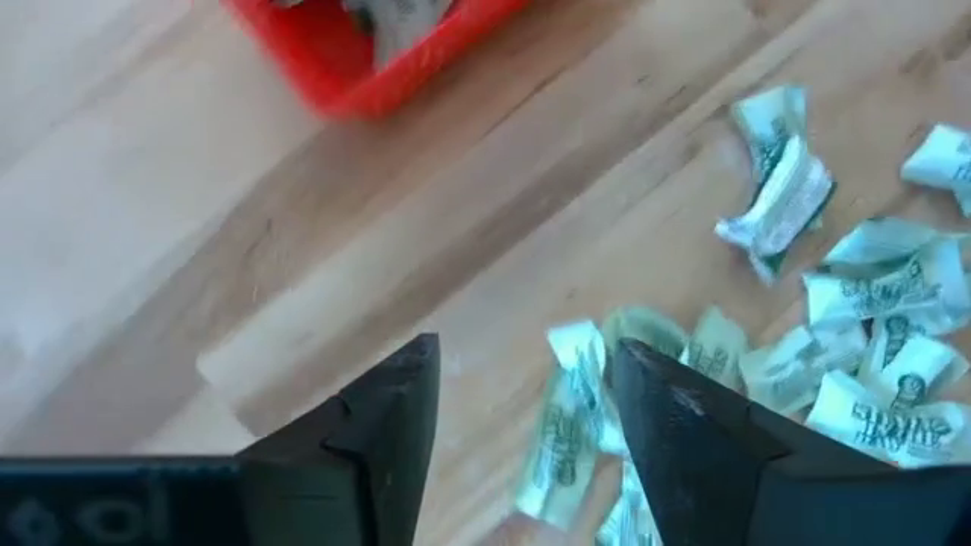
How far past the fingertips, in the pointing direction, is the red basket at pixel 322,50 (cm)? Return JSON.
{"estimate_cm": 12.3}

Looking at this frame, should the TCP go left to align with the red basket? Return JSON.
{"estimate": true}

In the end effector's frame, where vertically is the red basket compared with the gripper's line of pointing (cm)? Return JSON. Use signs: + is down.
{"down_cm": -7.4}

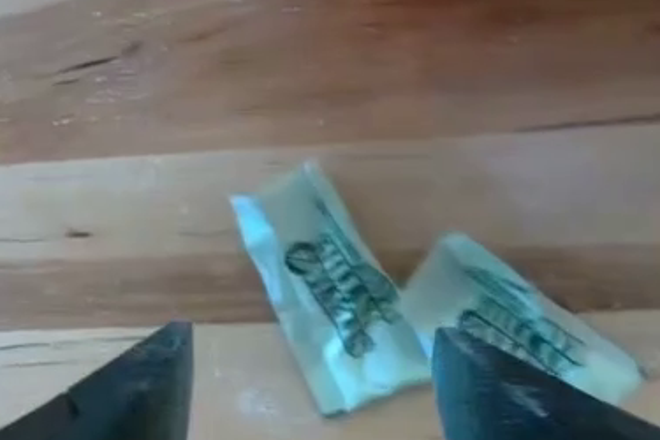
How far past the fingertips, in the pointing direction, is the small wrapper at pixel 330,287 (cm)? Return JSON.
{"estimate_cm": 3.5}

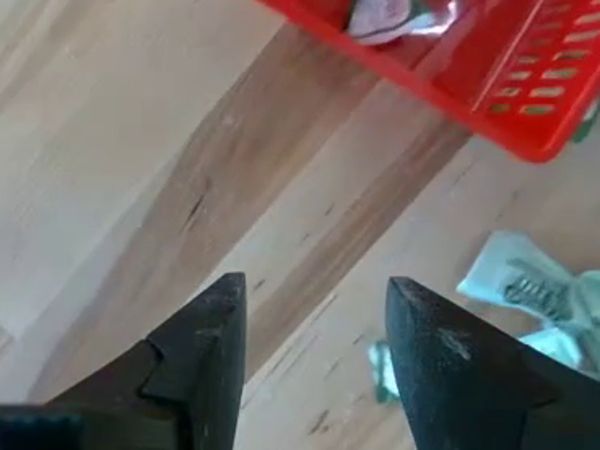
How far past the fingertips, in the pointing direction, is the red basket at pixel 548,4 (cm)? Return JSON.
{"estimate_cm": 12.8}

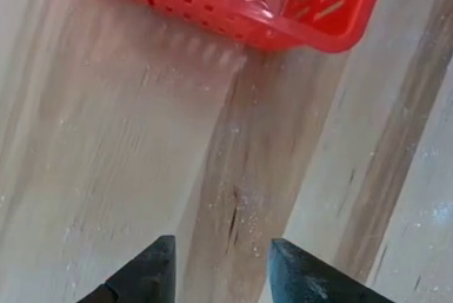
How far past the fingertips, in the pointing direction, is the red basket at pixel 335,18 (cm)? Return JSON.
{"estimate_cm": 2.8}

